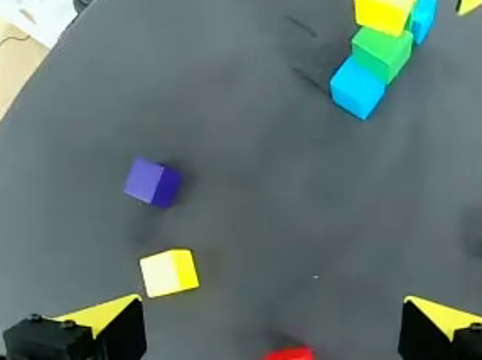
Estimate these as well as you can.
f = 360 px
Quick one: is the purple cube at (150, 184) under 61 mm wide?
yes

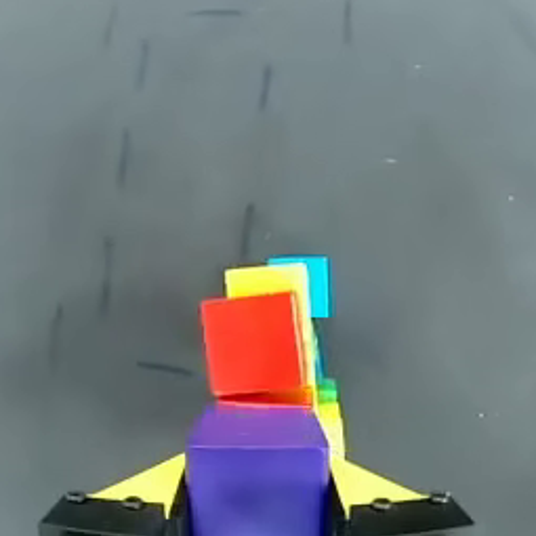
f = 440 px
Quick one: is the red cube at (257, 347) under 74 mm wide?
yes

